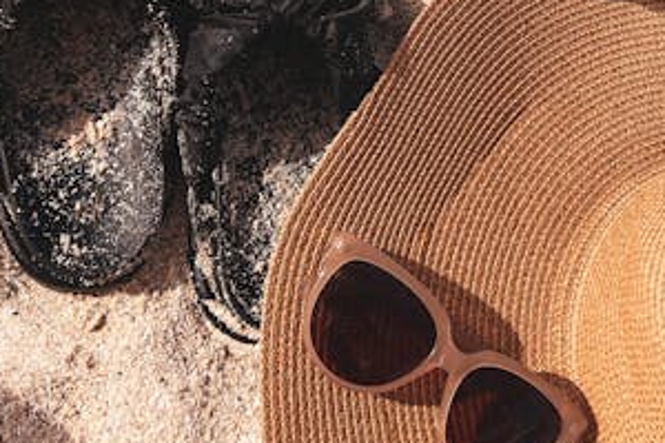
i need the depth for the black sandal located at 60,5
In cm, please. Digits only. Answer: 75.7
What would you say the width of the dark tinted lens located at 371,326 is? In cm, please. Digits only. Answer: 5.4
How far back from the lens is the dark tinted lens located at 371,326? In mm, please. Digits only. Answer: 633
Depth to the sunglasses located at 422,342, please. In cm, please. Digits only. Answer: 62.9
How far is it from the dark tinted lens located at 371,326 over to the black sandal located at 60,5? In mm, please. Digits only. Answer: 254
